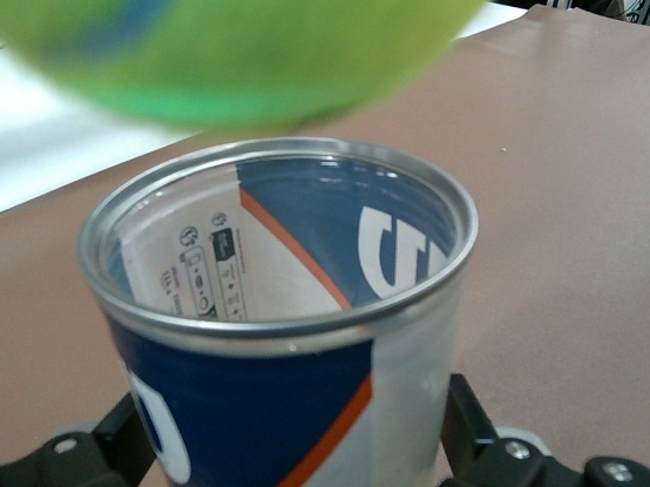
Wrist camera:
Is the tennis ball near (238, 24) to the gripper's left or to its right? Left, judging by the image.
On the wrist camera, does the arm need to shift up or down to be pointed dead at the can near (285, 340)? In the picture, up.
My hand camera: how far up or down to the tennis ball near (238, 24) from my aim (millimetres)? Moving 123 mm up aligns it.
